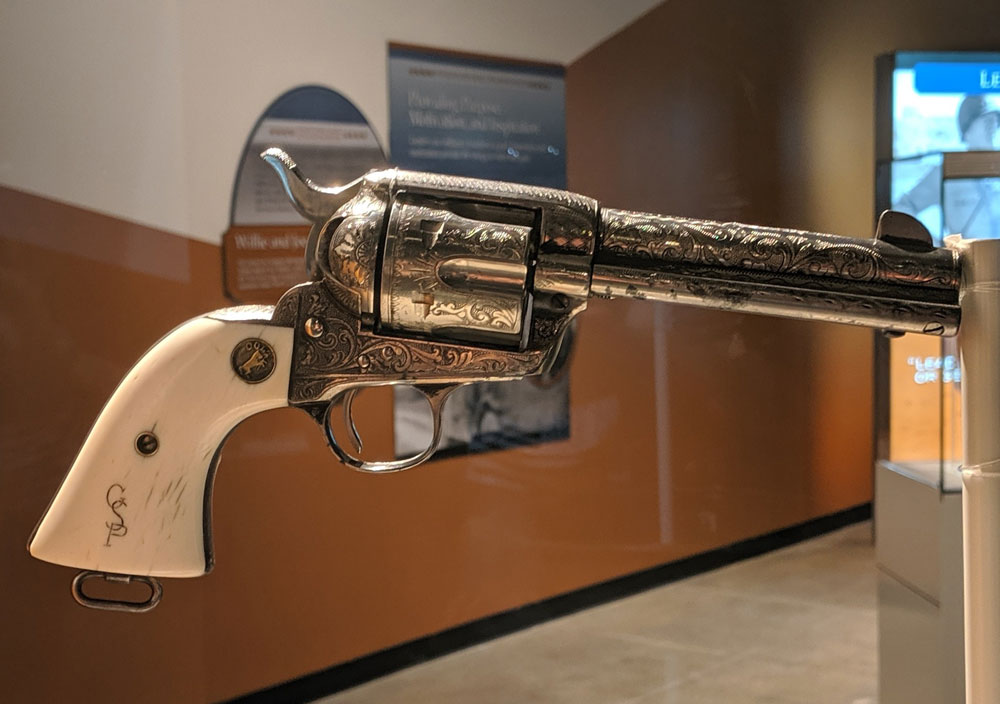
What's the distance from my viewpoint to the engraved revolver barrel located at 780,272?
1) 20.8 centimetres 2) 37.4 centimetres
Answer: 2
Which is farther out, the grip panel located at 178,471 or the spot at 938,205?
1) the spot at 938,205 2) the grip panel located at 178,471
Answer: 1
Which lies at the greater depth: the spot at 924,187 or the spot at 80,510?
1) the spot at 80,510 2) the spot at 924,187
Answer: 2
